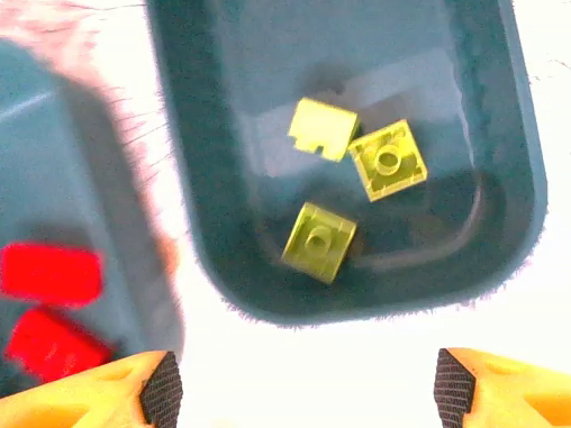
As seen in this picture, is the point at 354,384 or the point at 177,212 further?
the point at 177,212

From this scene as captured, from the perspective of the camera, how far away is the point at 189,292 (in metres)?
0.294

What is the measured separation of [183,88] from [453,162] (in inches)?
6.02

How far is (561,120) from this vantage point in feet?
0.757

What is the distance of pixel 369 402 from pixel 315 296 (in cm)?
8.7

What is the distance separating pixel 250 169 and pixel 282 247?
2.05 inches

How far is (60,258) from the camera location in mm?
291

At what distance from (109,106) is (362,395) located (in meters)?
0.250

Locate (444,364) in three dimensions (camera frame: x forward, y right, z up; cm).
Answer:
(8.9, 3.3, -3.1)

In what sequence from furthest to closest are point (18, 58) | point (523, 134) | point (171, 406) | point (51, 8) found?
1. point (51, 8)
2. point (18, 58)
3. point (523, 134)
4. point (171, 406)

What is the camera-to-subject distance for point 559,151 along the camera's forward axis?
23.2 centimetres

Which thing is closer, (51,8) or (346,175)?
(346,175)

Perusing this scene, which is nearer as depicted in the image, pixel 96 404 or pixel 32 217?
pixel 96 404

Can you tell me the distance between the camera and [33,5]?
311 millimetres

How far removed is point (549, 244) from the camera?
237mm

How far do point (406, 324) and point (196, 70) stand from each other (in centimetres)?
19.0

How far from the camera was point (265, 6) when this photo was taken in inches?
10.41

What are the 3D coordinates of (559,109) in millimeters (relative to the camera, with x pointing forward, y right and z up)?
(231, 150, 57)

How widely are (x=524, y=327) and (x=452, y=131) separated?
0.118 meters

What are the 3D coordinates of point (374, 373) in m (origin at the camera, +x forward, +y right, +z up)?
(0.266, 0.054, -0.097)

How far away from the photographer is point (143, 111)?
29.4 centimetres

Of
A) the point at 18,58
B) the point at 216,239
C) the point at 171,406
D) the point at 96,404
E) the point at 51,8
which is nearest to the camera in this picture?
the point at 96,404

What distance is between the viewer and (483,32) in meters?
0.201
